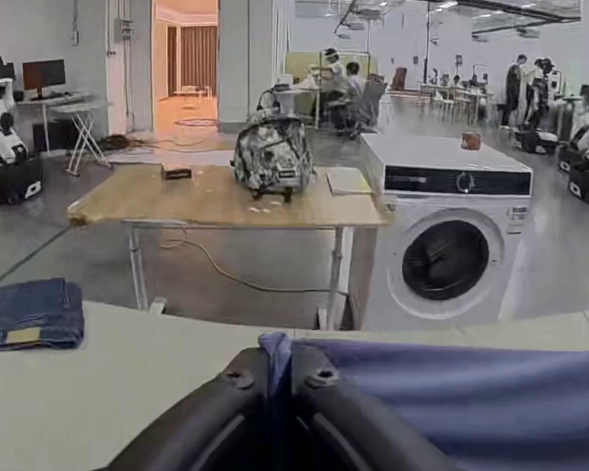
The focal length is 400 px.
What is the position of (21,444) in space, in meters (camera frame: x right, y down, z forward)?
(-0.439, 0.370, 0.507)

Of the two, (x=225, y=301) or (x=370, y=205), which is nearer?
(x=370, y=205)

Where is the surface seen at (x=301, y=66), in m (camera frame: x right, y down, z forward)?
(0.162, -3.161, 7.002)

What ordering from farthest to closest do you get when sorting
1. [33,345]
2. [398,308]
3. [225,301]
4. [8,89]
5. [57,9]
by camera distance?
1. [57,9]
2. [8,89]
3. [225,301]
4. [398,308]
5. [33,345]

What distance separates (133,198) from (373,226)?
2.463 feet

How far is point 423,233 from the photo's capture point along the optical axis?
1391 mm

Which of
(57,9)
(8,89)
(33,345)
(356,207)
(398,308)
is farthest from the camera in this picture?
(57,9)

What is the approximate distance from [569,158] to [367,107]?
2992mm

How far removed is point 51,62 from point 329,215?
4.993 meters

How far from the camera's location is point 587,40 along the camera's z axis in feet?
15.855

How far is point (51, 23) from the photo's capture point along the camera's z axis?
14.520 feet

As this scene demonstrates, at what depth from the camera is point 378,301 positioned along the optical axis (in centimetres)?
149.6

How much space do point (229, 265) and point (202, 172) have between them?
0.948 m

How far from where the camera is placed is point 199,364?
785mm

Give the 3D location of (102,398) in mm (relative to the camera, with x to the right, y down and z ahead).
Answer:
(-346, 315, 651)

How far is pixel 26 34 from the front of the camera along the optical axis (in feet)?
13.154

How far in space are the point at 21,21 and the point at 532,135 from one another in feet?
25.586

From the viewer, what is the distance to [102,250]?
2367mm

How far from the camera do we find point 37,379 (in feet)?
2.132

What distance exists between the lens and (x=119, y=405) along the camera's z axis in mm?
645

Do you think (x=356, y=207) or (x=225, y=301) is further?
(x=225, y=301)

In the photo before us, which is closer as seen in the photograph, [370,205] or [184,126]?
[370,205]

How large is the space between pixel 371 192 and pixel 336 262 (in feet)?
0.969
